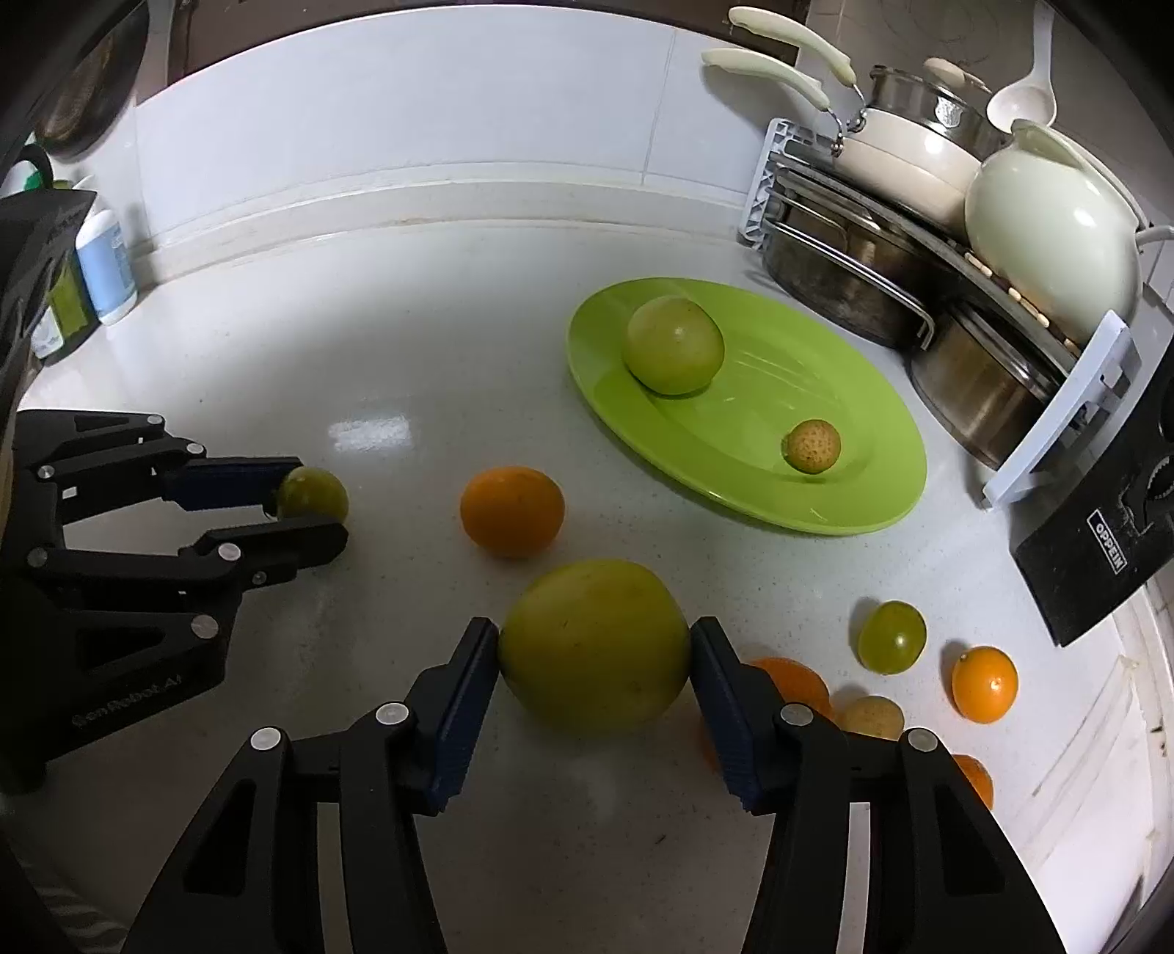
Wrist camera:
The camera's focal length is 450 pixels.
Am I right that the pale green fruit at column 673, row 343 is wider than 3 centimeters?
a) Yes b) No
a
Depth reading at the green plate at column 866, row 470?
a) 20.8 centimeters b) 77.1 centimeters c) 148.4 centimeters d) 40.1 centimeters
a
